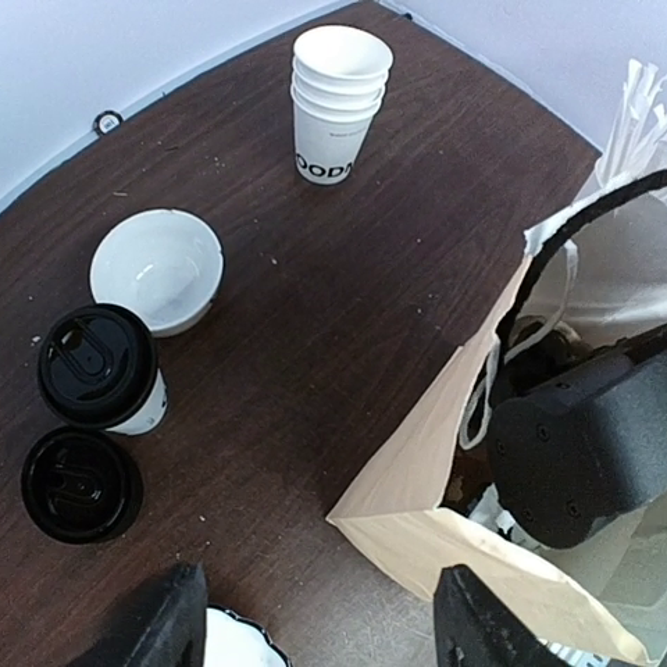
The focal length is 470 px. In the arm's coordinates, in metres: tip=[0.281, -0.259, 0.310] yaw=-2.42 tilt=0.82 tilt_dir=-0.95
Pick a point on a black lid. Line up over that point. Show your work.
Black lid: at (99, 361)
Where the gripper would land: (286, 545)
Error right in the picture ≈ -0.129 m
Error up in the picture ≈ 0.112 m
Picture right, in the arm's axes = (cos(yaw), sin(yaw)) = (cos(-2.42), sin(-2.42)) = (-0.751, -0.661)
Picture up, in the arm's axes = (-sin(yaw), cos(yaw)) = (0.661, -0.751)
Move = error right * picture right + error up * picture up = -0.129 * (-0.751, -0.661) + 0.112 * (0.661, -0.751) = (0.171, 0.001) m
Target = tip + move = (0.281, -0.259) + (0.171, 0.001) = (0.452, -0.258) m
Distance to move = sqrt(0.171^2 + 0.001^2) = 0.171 m
Already lined up (within 0.02 m)? 0.171 >= 0.02, so no
